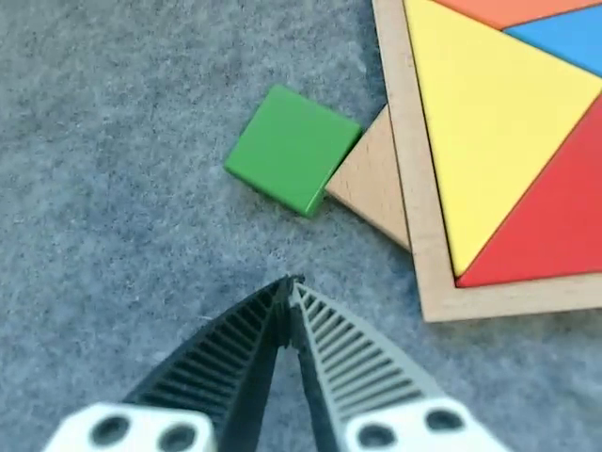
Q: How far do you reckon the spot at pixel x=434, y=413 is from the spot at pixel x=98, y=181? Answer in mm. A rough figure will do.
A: 157 mm
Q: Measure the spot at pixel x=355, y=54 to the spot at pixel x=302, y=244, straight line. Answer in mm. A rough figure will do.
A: 73 mm
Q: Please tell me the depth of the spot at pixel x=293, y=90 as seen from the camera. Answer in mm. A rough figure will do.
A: 161 mm
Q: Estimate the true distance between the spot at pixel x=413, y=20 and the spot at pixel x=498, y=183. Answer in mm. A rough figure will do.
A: 62 mm
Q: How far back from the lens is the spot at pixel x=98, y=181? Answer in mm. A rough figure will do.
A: 178 mm
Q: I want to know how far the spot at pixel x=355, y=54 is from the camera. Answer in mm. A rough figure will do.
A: 157 mm
